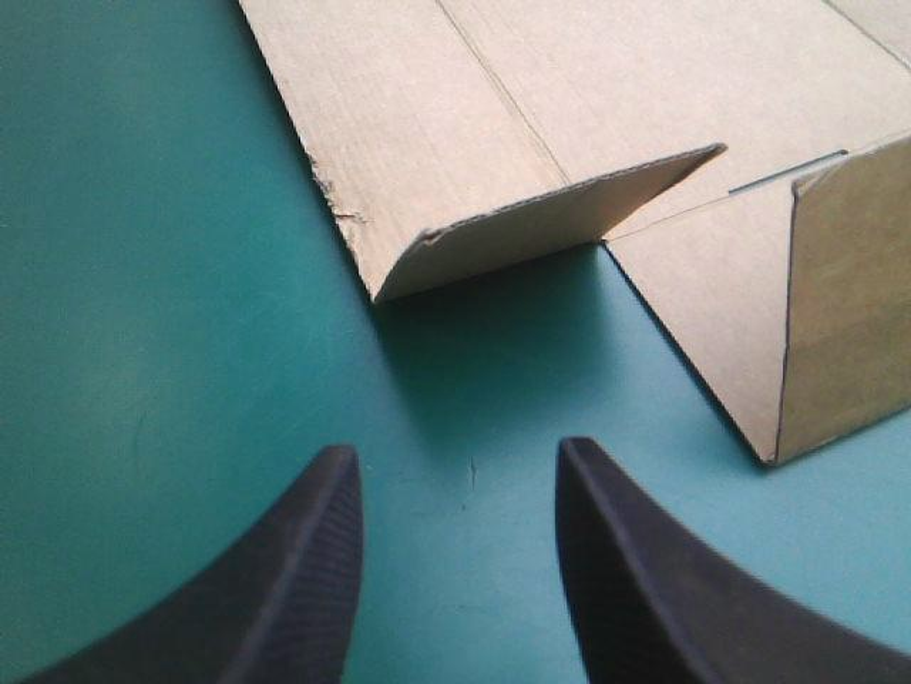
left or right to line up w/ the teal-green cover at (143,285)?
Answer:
I'm going with left.
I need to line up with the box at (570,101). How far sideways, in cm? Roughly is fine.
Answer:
Looks like 6 cm to the right.
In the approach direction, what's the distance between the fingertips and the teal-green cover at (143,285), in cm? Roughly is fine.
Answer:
About 16 cm along the axis.
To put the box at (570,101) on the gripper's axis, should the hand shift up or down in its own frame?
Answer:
You'd move up.
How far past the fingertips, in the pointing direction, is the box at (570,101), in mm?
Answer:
About 232 mm, forward only.
